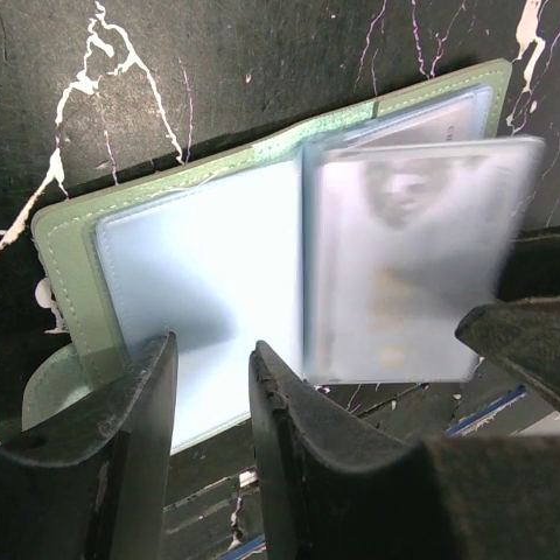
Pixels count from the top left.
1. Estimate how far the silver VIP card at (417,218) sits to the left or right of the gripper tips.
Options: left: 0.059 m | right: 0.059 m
right: 0.059 m
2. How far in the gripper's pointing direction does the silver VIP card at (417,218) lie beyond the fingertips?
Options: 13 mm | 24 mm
24 mm
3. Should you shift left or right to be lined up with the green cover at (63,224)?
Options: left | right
left
